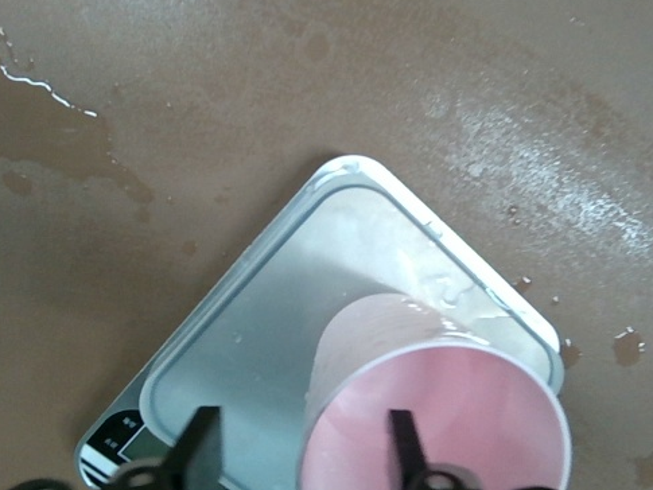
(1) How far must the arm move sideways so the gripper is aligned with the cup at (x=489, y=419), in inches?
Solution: From here, 2.6 inches to the right.
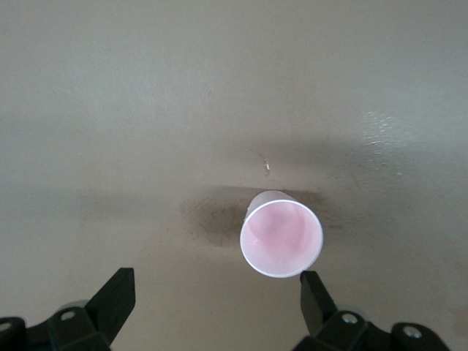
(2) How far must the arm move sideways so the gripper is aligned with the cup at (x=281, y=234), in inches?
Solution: From here, 2.5 inches to the right.
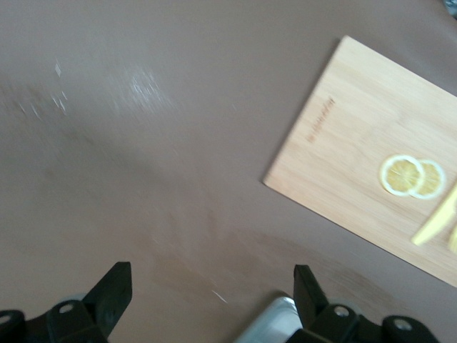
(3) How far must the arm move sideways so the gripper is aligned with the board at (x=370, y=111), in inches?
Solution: From here, 8.3 inches to the right.
